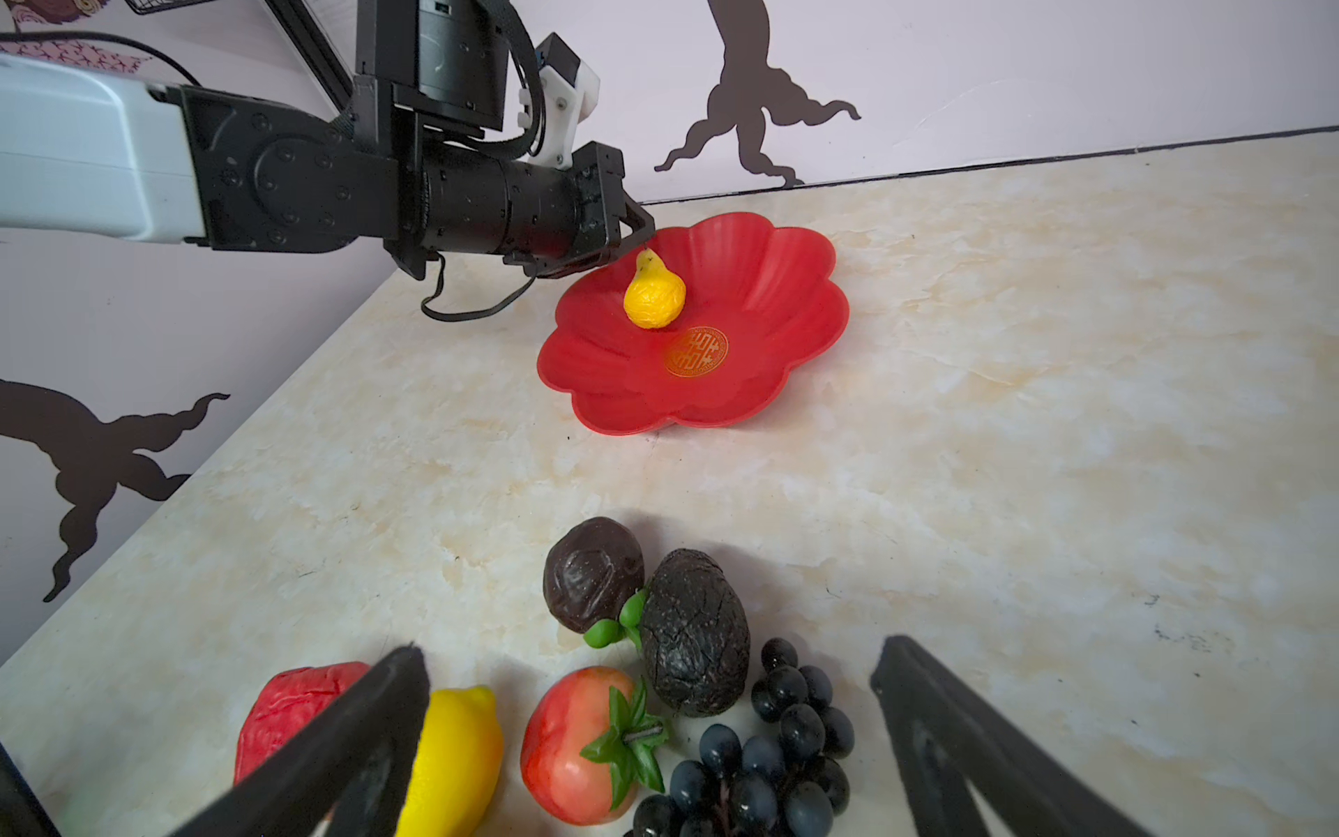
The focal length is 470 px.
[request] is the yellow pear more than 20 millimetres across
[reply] Yes.
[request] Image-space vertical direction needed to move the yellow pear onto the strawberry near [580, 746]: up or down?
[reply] down
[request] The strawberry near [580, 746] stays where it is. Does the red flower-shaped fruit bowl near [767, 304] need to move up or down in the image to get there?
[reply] down
